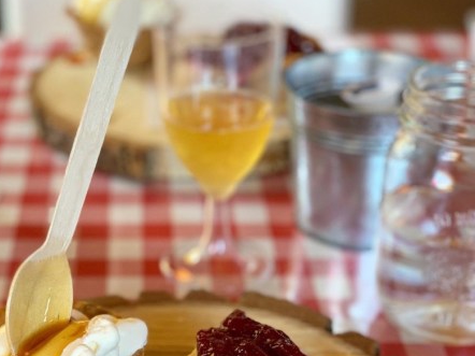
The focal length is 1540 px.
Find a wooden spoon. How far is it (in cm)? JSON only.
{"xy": [51, 258], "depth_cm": 64.9}
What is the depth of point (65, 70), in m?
1.02
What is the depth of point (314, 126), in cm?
78.9
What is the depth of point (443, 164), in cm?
73.4
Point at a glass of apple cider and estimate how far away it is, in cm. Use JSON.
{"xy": [218, 133], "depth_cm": 76.0}
